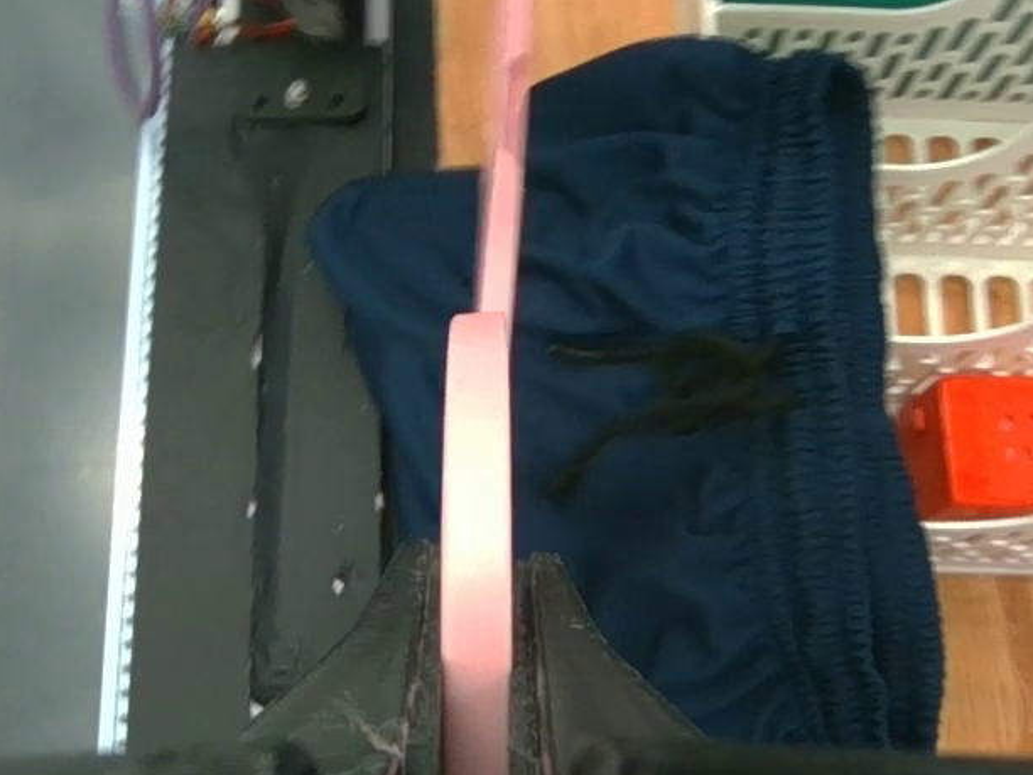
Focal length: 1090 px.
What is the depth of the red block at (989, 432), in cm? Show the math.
Actual size ≈ 6.2 cm
Edge pixels: (983, 375), (999, 516)
Size in the image = √((999 − 983)² + (516 − 375)²) = 142 px
Depth = focal length × actual size ÷ size in the image = 1090 × 6.2 ÷ 142 = 47.6 cm
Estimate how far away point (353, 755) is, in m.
0.079
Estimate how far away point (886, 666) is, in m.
0.417
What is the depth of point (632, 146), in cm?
47.6
